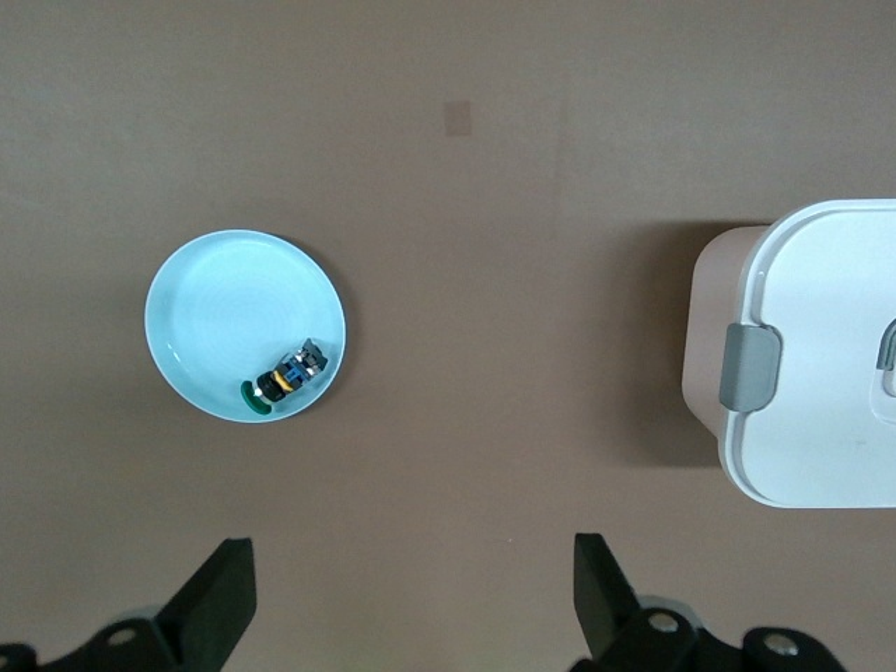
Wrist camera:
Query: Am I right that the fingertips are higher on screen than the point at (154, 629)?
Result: yes
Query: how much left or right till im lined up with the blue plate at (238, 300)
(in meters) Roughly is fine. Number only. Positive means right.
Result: -0.19
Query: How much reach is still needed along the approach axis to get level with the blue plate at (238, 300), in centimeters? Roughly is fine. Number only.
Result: 36
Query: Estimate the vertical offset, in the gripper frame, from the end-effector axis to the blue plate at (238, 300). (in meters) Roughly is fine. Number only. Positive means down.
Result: -0.07
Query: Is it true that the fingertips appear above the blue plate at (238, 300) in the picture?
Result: no
